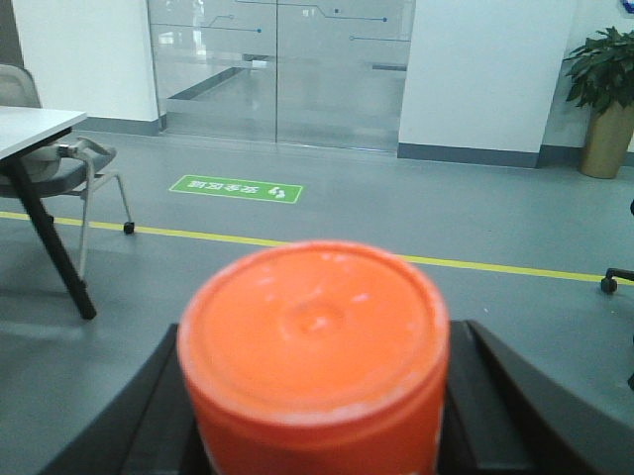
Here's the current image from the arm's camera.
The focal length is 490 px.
| range delta pixel x=542, y=217 minus pixel x=332, y=448 | 2.6 m |
| distance between pixel x=605, y=405 and the orange capacitor at pixel x=315, y=356 | 1.7 m |
| pixel x=575, y=265 range from camera | 2.2 m |
| pixel x=605, y=405 camera distance | 1.5 m |
| farther from viewpoint pixel x=186, y=180 vs the orange capacitor at pixel x=315, y=356 | pixel x=186, y=180 |
| pixel x=176, y=234 camera range | 2.4 m |
| pixel x=563, y=298 observed depth | 2.0 m |
